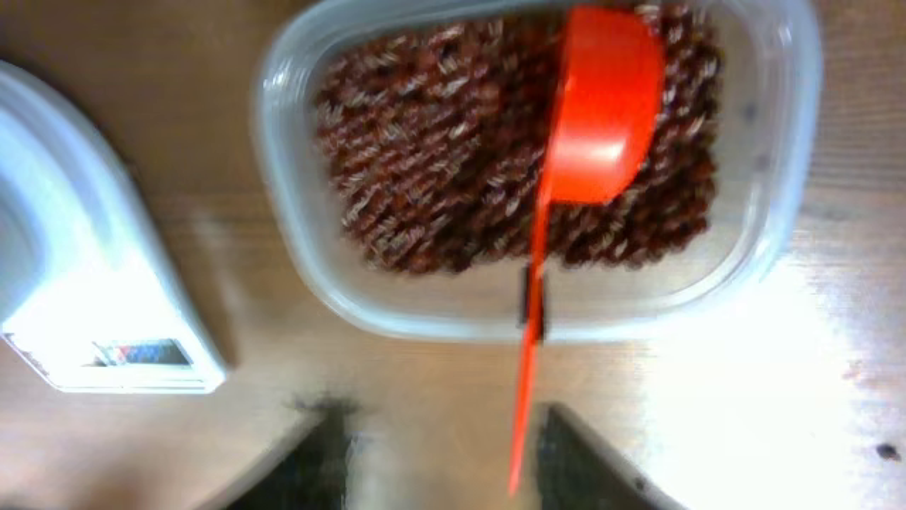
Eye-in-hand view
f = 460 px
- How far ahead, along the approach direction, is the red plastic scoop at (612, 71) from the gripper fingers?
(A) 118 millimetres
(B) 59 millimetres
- B
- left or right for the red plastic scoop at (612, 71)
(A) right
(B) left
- A
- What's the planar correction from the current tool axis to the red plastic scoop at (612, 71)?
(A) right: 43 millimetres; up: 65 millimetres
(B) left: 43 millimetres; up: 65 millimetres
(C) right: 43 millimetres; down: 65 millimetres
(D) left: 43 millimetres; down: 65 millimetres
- A
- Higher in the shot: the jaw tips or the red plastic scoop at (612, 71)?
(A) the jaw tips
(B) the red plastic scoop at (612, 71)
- B
